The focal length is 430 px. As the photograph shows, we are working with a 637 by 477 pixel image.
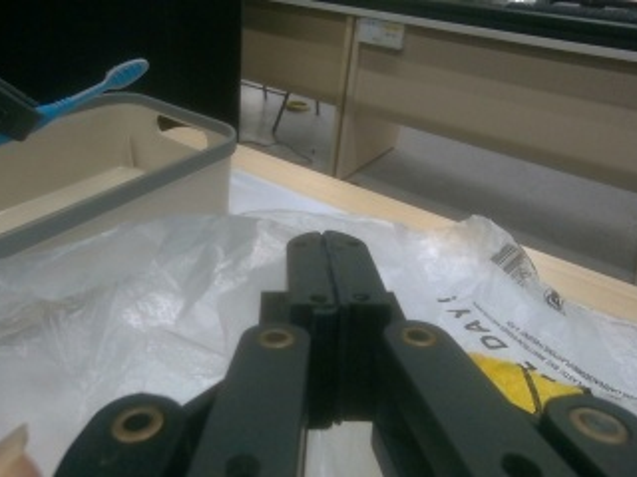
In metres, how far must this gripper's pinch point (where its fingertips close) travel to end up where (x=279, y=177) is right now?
0.441

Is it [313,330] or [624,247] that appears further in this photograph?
[624,247]

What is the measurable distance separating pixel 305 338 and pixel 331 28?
1.762m

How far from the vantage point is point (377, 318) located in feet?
0.267

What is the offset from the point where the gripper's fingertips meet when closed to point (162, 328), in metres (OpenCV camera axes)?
(-0.110, 0.057, 0.183)

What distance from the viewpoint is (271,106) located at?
109.85 inches

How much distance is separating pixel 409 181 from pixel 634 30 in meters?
1.005

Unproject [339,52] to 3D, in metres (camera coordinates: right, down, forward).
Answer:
(0.077, -0.715, 1.671)

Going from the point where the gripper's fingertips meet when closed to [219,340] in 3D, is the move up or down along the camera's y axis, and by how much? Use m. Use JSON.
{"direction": "down", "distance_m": 0.064}

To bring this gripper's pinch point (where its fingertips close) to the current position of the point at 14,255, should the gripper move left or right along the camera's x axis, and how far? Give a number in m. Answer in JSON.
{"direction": "left", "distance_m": 0.193}

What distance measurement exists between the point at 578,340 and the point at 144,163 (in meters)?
0.460

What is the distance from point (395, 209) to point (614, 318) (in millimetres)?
244

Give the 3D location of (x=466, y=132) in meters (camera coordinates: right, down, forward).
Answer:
(0.523, -0.379, 1.583)

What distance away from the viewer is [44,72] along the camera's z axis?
60.1 cm

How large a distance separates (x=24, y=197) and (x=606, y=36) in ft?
4.681

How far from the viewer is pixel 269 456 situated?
0.155ft

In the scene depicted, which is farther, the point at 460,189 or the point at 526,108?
the point at 460,189

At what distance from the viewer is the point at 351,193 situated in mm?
528

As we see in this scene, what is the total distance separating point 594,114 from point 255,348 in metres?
1.592

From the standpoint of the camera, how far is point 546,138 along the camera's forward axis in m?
1.466

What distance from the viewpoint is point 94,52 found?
0.667 m

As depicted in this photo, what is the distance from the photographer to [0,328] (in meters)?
0.288

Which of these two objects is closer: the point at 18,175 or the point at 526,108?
the point at 18,175

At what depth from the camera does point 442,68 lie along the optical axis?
1509mm

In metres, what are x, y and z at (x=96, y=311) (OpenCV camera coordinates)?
(-0.163, 0.054, 0.306)

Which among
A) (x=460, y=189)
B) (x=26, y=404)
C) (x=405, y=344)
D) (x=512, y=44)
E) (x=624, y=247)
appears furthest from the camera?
(x=460, y=189)

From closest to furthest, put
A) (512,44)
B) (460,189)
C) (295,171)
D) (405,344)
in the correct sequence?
(405,344) → (295,171) → (512,44) → (460,189)
